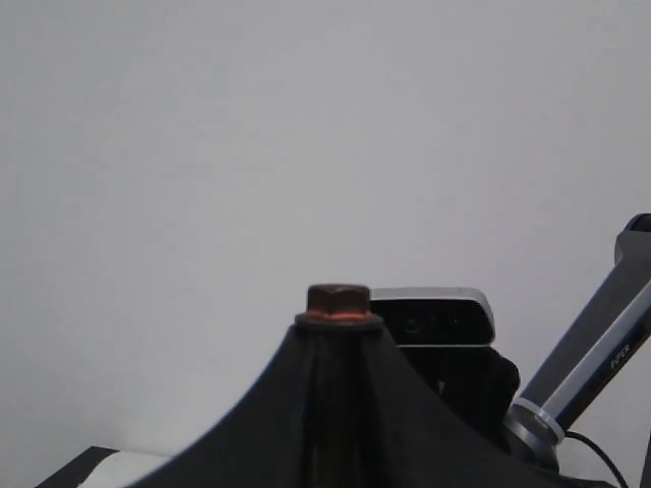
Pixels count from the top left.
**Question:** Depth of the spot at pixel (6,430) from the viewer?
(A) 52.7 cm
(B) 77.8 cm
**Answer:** B

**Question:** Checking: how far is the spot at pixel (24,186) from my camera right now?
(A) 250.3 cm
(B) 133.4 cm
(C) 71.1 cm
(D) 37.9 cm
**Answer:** C

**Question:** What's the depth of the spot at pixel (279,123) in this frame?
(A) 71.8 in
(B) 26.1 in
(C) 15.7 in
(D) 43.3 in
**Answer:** B

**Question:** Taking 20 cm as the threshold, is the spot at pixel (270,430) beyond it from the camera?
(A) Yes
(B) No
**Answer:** B

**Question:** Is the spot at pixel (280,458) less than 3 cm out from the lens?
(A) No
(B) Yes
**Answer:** A

